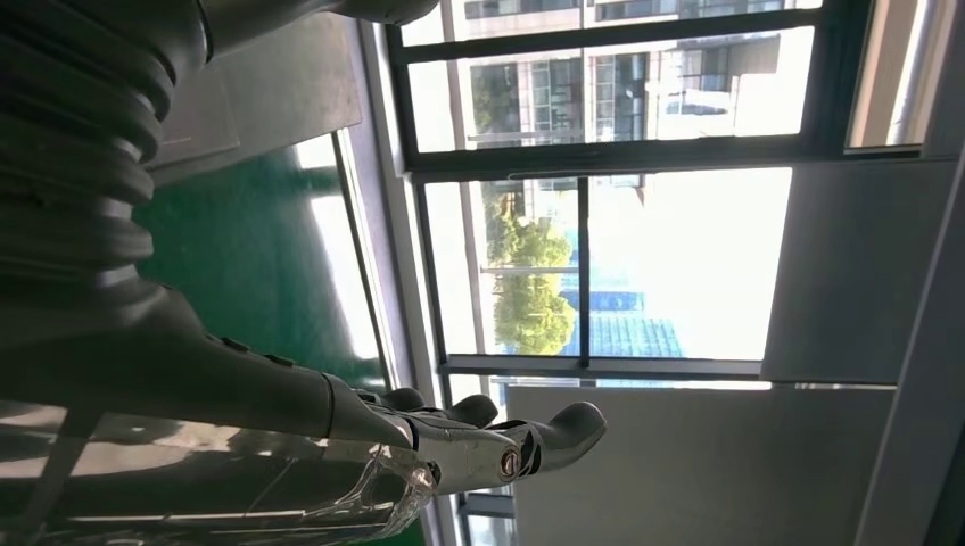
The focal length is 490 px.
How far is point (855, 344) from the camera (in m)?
1.55
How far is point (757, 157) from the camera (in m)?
1.56
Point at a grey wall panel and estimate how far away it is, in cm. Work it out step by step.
Location: (842, 261)
Edge pixels: (839, 382), (874, 161)
Span in the image = √((874 - 839)² + (382 - 161)²) = 224 px
Real span ≈ 70.0 cm
Distance = focal length · real span / span in the image = 490 · 70.0 / 224 = 153.1 cm
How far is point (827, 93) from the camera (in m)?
1.47
